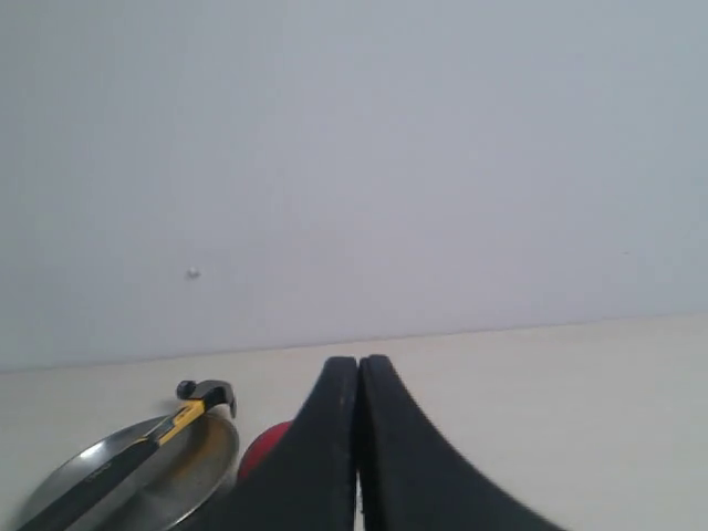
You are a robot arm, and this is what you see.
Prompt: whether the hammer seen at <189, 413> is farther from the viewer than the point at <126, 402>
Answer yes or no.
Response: no

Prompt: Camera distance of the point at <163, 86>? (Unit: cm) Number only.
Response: 68

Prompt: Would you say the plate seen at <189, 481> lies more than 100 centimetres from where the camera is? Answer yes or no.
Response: no

